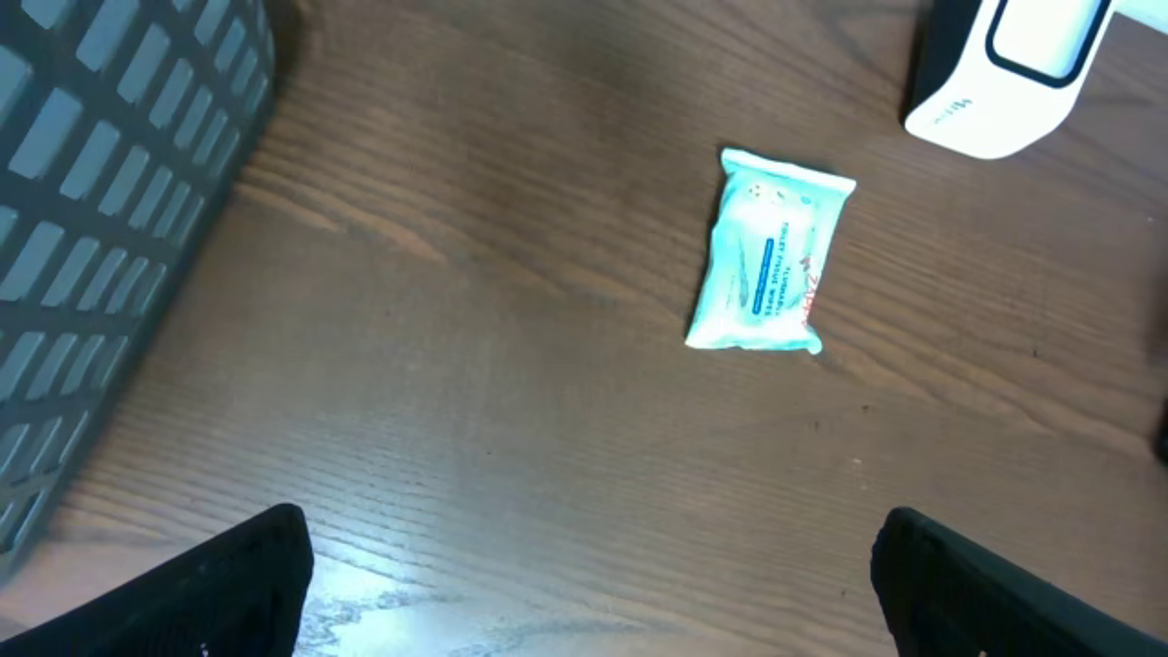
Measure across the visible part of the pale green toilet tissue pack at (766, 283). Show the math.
True size ≈ 12.1 cm
Endpoints: (754, 349), (789, 165)
Size in pixels = √((789 − 754)² + (349 − 165)²) = 187 px
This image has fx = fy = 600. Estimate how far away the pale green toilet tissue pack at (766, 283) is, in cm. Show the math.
Depth = focal length × true size ÷ size in pixels = 600 × 12.1 ÷ 187 = 38.8 cm
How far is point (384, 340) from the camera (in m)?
0.34
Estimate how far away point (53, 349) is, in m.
0.21
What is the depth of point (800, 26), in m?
0.42
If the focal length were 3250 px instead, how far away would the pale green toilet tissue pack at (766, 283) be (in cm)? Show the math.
Depth = focal length × true size ÷ size in pixels = 3250 × 12.1 ÷ 187 = 210.3 cm
